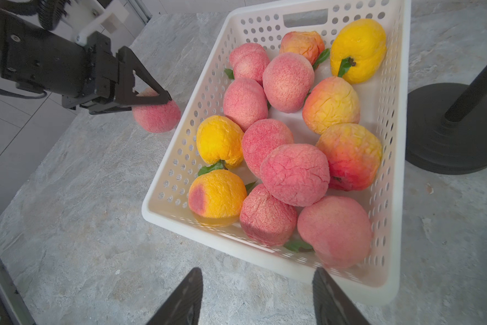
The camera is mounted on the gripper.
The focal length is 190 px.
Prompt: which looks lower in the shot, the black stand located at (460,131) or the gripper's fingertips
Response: the gripper's fingertips

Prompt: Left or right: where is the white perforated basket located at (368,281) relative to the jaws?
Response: right

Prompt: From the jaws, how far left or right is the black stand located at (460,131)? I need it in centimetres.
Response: 22.8 cm right

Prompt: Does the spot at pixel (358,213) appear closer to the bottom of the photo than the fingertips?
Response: no

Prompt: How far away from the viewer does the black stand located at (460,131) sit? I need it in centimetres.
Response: 20.9 cm

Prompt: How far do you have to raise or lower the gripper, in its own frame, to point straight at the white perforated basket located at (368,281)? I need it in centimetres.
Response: 5.1 cm down

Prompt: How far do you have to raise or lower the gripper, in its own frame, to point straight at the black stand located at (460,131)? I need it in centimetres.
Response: 3.0 cm up

